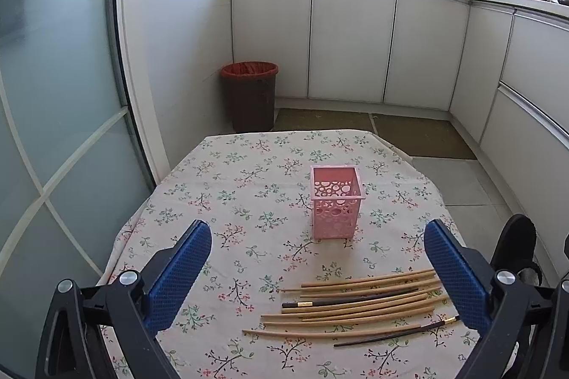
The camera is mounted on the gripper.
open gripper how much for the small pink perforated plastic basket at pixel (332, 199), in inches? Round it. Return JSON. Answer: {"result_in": 3}
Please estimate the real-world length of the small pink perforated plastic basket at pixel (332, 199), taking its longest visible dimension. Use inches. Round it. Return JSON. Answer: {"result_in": 5}
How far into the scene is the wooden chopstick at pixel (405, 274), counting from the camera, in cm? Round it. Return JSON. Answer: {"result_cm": 36}
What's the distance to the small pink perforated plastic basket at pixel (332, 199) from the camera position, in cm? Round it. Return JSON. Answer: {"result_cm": 36}
